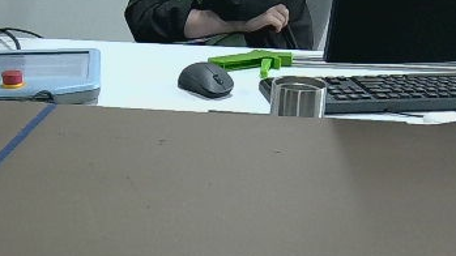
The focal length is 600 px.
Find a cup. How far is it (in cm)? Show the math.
Location: (298, 96)
Edge pixels: (270, 94), (324, 97)
Apparent span = sqrt((324 - 270)**2 + (97 - 94)**2) = 54 px
Actual span ~ 5.5 cm
Depth = focal length * actual span / apparent span = 600 * 5.5 / 54 = 61.1 cm
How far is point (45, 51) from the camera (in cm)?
104.7
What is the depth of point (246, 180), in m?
0.464
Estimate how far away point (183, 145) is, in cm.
52.1
